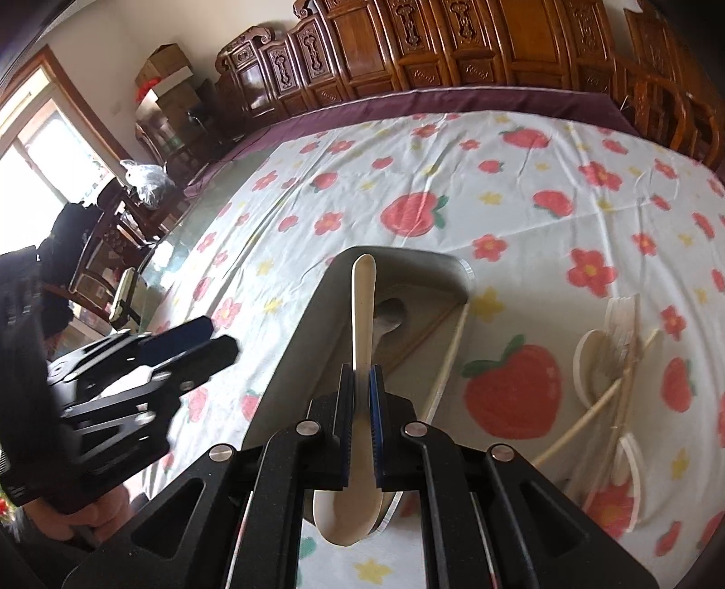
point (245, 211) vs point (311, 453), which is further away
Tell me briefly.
Farther: point (245, 211)
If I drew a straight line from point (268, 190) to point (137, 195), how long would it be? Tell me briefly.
Looks like 1564mm.
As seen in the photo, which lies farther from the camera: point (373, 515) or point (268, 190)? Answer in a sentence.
The more distant is point (268, 190).
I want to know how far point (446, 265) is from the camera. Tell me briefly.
Maybe 204mm.
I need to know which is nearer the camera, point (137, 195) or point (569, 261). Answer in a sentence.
Point (569, 261) is closer.
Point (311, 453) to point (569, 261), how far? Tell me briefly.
Just about 267mm.
